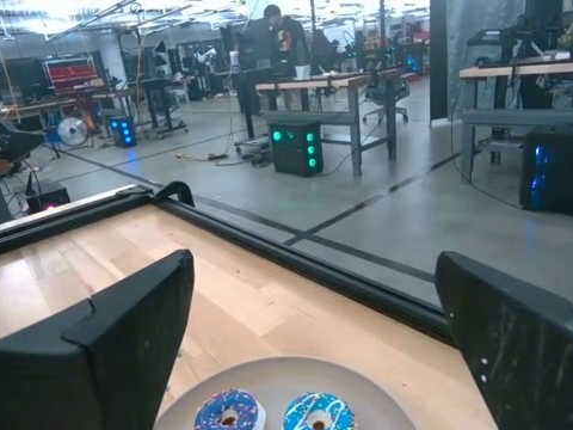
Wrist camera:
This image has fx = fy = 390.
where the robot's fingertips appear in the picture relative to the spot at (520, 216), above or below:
below
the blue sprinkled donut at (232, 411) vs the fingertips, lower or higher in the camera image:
lower
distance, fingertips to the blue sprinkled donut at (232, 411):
20.6cm
